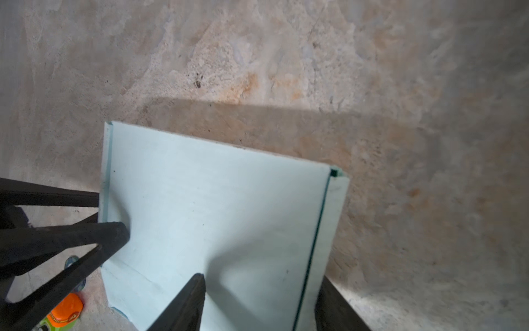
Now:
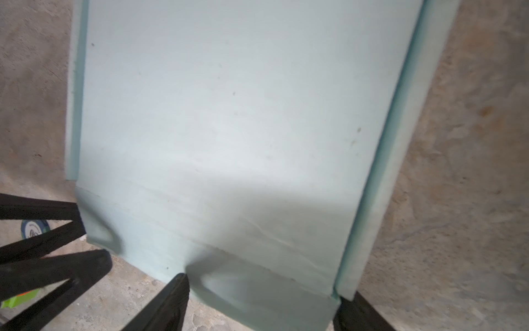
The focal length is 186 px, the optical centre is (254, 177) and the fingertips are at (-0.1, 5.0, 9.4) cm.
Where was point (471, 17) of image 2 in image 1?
[392, 116]
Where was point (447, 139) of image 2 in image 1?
[385, 215]
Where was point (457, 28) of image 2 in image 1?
[382, 125]
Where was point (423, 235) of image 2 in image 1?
[375, 297]
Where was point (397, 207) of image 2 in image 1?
[350, 271]
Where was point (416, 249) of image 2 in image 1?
[370, 309]
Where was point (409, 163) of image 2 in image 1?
[355, 234]
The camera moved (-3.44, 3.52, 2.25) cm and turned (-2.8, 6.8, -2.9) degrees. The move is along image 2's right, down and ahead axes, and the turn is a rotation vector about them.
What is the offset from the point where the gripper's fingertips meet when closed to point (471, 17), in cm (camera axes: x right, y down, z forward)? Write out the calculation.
Same point in image 1: (392, 116)
Lens distortion: small
Without the rotation = (392, 116) rotated by (2.8, -6.8, 2.9) degrees = (365, 117)
Parallax in x = 365 - 471 = -106 px
Pixels from centre = 365 - 254 = 111 px
Depth = (focal length * move right - pixels from centre * move ahead) / parallax = (186 * (-3.44) - 111 * 2.25) / (-106) = (-639.84 - 249.75) / (-106) = -889.59 / (-106) = 8.4 cm
Right of the camera ≈ 9.7 cm
Down from the camera ≈ -6.8 cm
From the fingertips = (right, down, depth) - fingertips = (9.7, -6.8, 8.4) - (-0.1, 5.0, 9.4) = (9.8, -11.8, -1.0) cm
If I closed now, would that point be between the fingertips? no
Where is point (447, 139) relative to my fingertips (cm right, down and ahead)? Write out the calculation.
Same point in image 1: (385, 215)
Lens distortion: small
Without the rotation = (385, 215) rotated by (2.8, -6.8, 2.9) degrees = (352, 209)
Parallax in x = 352 - 447 = -95 px
Pixels from centre = 352 - 254 = 98 px
Depth = (focal length * move right - pixels from centre * move ahead) / parallax = (186 * (-3.44) - 98 * 2.25) / (-95) = (-639.84 - 220.5) / (-95) = -860.34 / (-95) = 9.1 cm
Right of the camera = (x - centre x) * depth / focal length = (447 - 254) * 9.1 / 186 = 9.4 cm
Down from the camera = (y - centre y) * depth / focal length = (139 - 177) * 9.1 / 186 = -1.9 cm
From the fingertips = (right, down, depth) - fingertips = (9.4, -1.9, 9.1) - (-0.1, 5.0, 9.4) = (9.5, -6.9, -0.3) cm
If I closed now, would that point be between the fingertips? no
